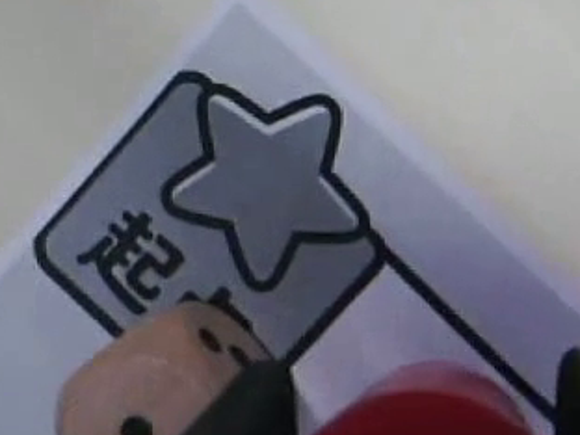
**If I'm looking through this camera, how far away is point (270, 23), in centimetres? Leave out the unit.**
17.3

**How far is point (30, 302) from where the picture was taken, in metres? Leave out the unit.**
0.187

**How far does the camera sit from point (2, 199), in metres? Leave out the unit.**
0.187

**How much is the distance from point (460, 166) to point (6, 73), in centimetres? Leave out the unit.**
9.0

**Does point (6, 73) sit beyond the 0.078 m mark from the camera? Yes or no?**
Yes

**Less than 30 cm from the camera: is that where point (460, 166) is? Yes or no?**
Yes

